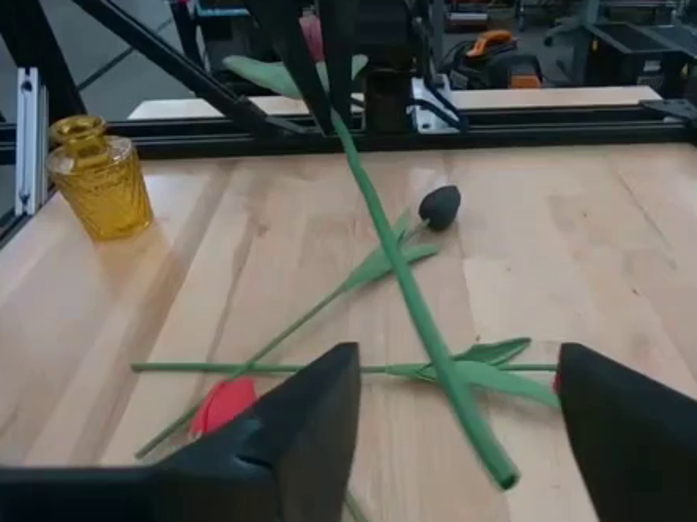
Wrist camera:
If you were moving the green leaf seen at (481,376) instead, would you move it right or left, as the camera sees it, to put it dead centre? left
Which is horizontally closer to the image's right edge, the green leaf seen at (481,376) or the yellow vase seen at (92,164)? the green leaf
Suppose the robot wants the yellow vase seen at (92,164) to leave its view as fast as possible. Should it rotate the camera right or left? right
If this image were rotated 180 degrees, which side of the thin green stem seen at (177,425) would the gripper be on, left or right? left
